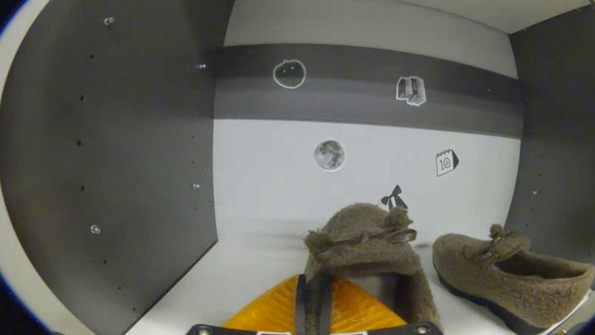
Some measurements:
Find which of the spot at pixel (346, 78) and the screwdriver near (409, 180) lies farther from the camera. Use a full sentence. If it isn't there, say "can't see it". can't see it
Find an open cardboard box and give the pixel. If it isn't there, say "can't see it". can't see it
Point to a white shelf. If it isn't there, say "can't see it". (190, 300)
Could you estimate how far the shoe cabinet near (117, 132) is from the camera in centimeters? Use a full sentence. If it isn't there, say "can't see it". The range from the camera to the shoe cabinet near (117, 132) is 13.9 cm.
